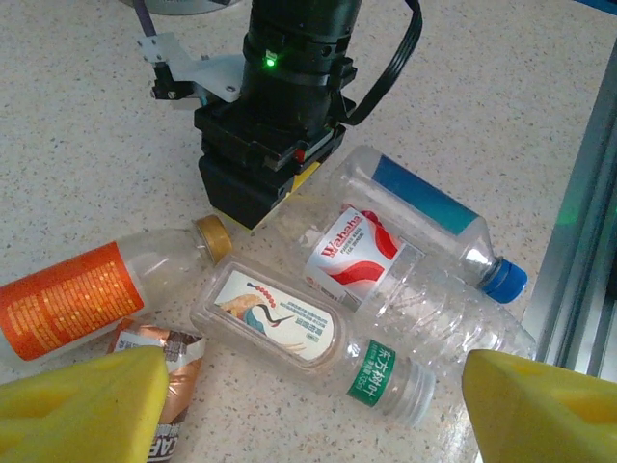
> Which side of the frame must the brown coffee-labelled bottle at column 181, row 379 be shifted toward so it is in line with the gripper?
Right.
> Which way sideways should the orange label at column 72, row 301 move so that it sits halfway across the photo horizontally?
Right.
> Is the gap between the gripper fingertips and the red-and-white label at column 359, row 253 at most 300 millimetres, measured in a straight line? Answer yes or no.
Yes.
